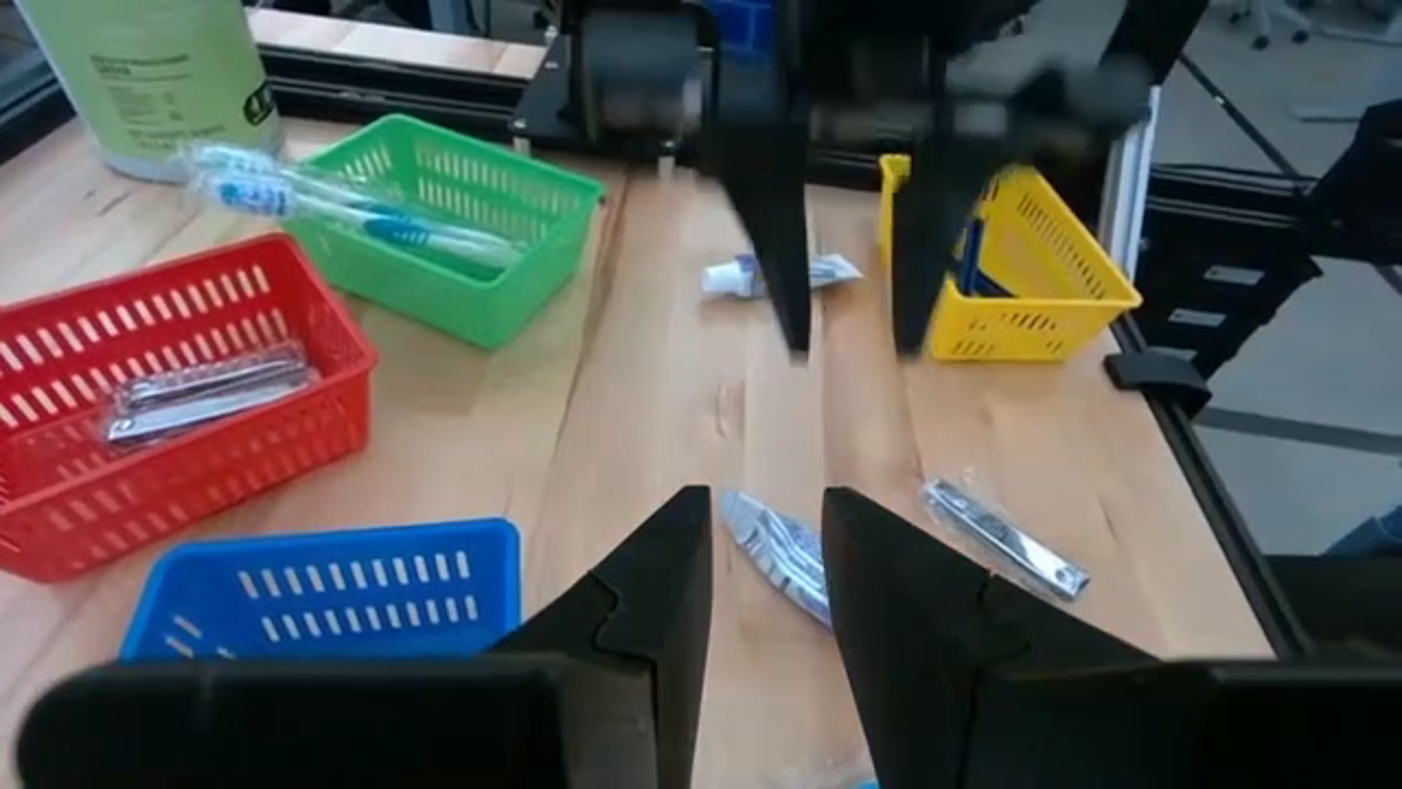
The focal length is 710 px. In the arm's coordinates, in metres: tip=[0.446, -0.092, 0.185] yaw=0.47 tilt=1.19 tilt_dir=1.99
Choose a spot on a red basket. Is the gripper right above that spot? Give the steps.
Red basket: at (95, 500)
Spot straight below the gripper: below the image
Offset right in the image ≈ -0.213 m
Offset up in the image ≈ 0.093 m
Image right, in the arm's axes = (cos(yaw), sin(yaw)) = (cos(0.47), sin(0.47)) = (0.892, 0.453)
Image up, in the arm's axes = (-sin(yaw), cos(yaw)) = (-0.453, 0.892)
Move = offset right × image right + offset up × image up = -0.213 × (0.892, 0.453) + 0.093 × (-0.453, 0.892) = (-0.232, -0.014) m
Target = tip + move = (0.446, -0.092) + (-0.232, -0.014) = (0.214, -0.106) m
Length of the move = √((-0.232)² + (-0.014)²) = 0.232 m
Lined up (within 0.02 m)? 0.232 ≥ 0.02, so no
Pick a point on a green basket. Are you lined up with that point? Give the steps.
Green basket: at (454, 178)
Spot straight below the gripper: below the image
Offset right in the image ≈ -0.155 m
Offset up in the image ≈ 0.351 m
Image right, in the arm's axes = (cos(yaw), sin(yaw)) = (cos(0.47), sin(0.47)) = (0.892, 0.453)
Image up, in the arm's axes = (-sin(yaw), cos(yaw)) = (-0.453, 0.892)
Move = offset right × image right + offset up × image up = -0.155 × (0.892, 0.453) + 0.351 × (-0.453, 0.892) = (-0.297, 0.243) m
Target = tip + move = (0.446, -0.092) + (-0.297, 0.243) = (0.149, 0.151) m
Length of the move = √((-0.297)² + 0.243²) = 0.384 m
Lined up (within 0.02 m)? 0.384 ≥ 0.02, so no
